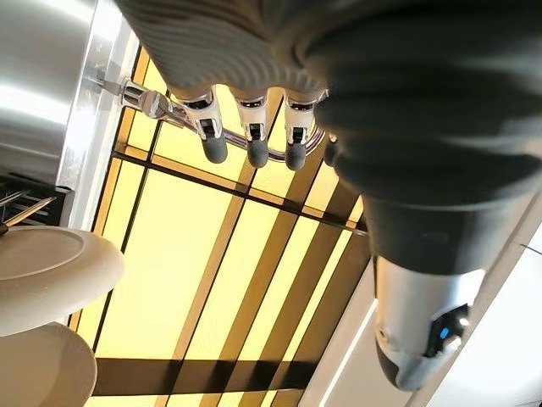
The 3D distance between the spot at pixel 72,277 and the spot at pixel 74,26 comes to 35.1 cm.
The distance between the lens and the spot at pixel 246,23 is 6.1 cm.
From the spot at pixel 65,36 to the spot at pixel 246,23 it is 46.9 cm.
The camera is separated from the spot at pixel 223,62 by 7.7 cm.
